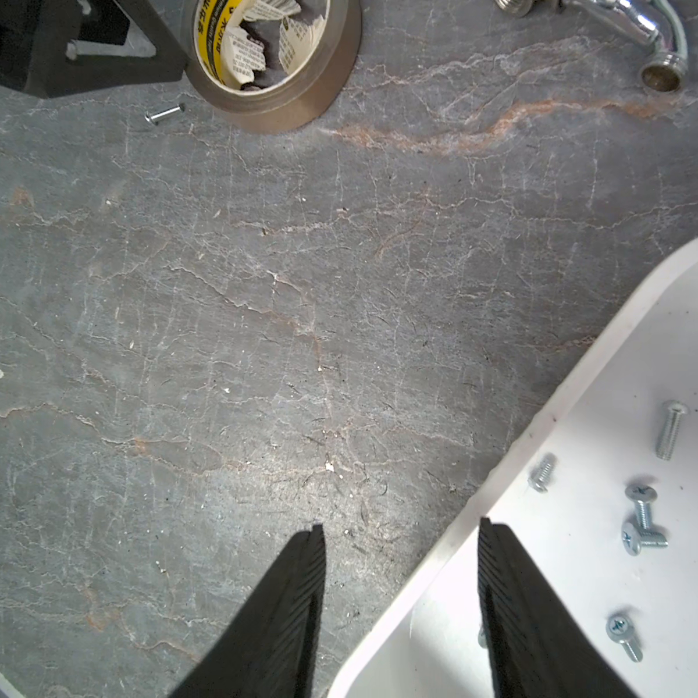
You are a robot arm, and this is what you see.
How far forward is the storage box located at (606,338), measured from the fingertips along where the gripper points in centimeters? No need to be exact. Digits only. 4
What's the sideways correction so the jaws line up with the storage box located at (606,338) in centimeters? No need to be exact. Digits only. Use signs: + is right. 6
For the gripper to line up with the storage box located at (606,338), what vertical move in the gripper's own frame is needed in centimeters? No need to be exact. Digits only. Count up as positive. 3
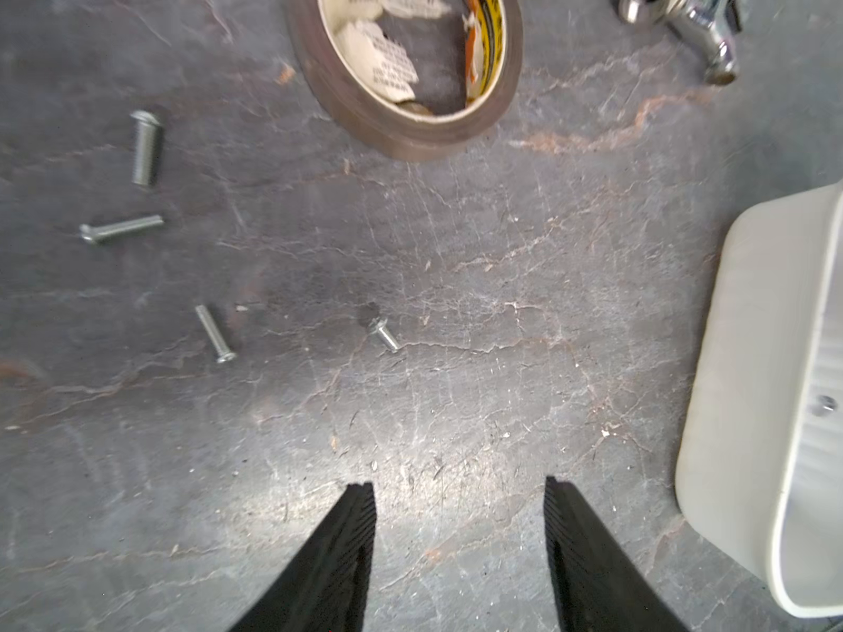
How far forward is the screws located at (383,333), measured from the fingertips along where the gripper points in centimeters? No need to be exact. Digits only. 7
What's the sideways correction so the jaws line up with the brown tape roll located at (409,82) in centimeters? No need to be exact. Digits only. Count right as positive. -2
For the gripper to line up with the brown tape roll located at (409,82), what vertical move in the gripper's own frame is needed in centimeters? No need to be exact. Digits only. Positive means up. 10
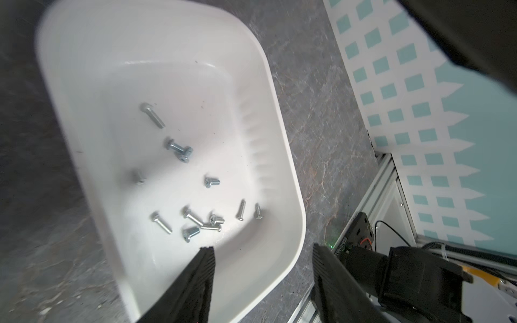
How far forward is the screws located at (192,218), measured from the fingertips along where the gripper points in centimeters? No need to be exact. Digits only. 8
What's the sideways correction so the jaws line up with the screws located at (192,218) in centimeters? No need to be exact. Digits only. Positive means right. -7
